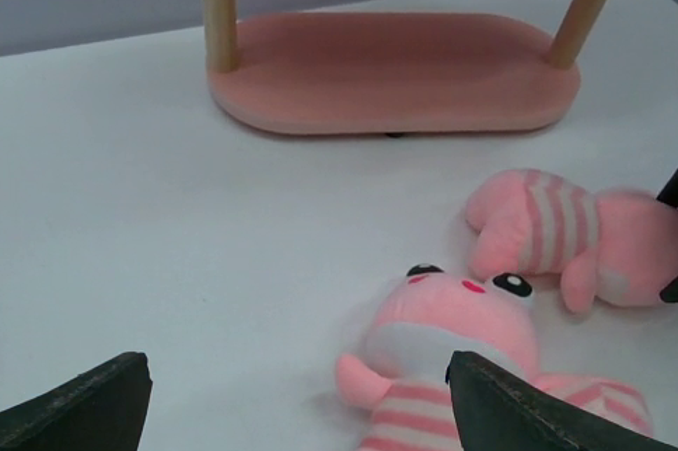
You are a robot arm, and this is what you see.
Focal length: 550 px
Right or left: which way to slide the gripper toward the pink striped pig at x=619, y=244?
Right
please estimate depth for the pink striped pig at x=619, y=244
0.410 meters
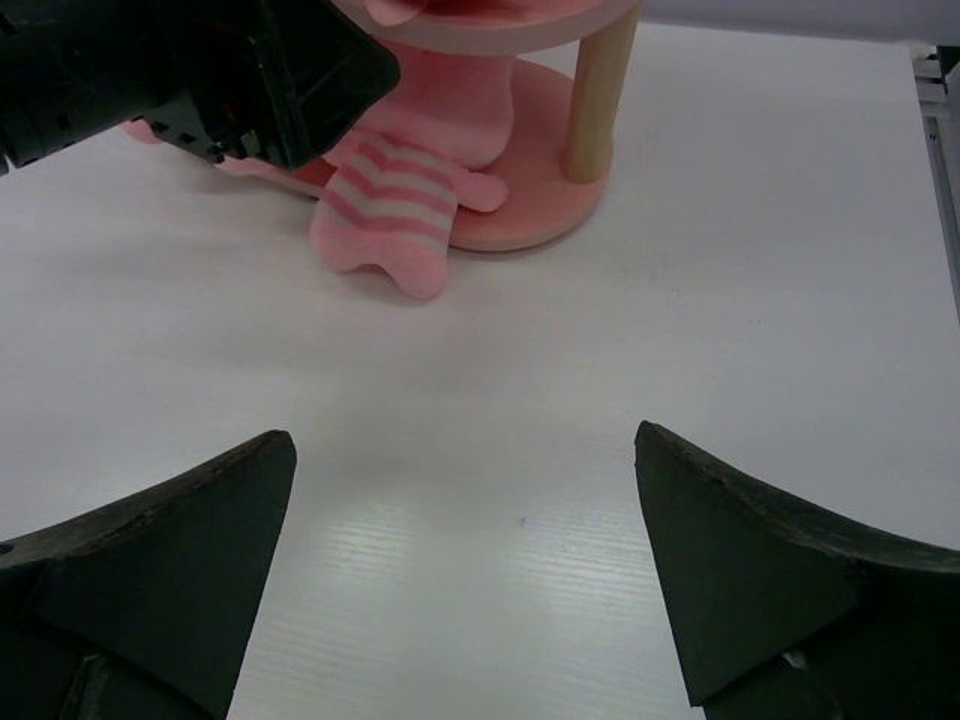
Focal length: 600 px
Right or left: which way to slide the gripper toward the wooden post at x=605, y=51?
Right
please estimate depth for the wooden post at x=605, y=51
0.332 meters
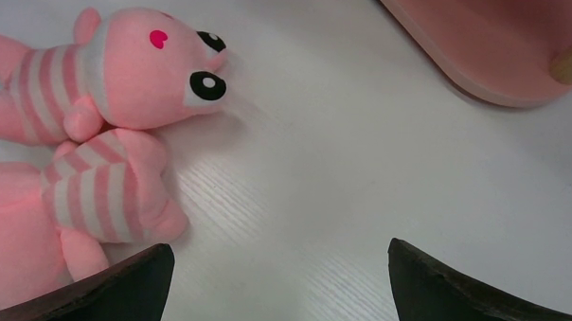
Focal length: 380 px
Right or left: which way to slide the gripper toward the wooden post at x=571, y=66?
Right
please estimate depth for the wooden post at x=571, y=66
0.338 meters
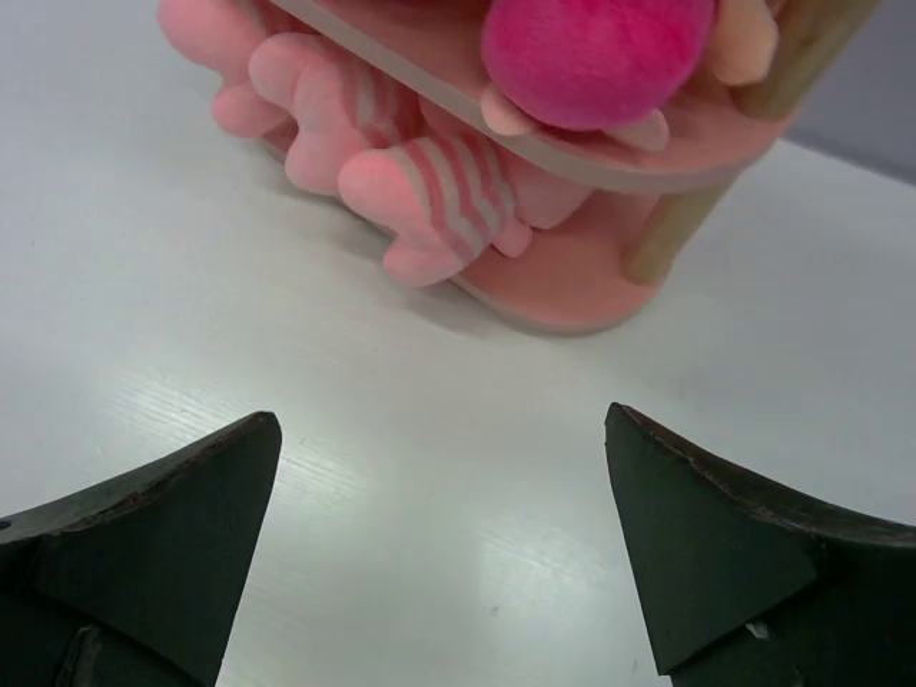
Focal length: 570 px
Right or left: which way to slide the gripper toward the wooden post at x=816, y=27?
Right
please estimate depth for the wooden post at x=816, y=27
0.211 meters
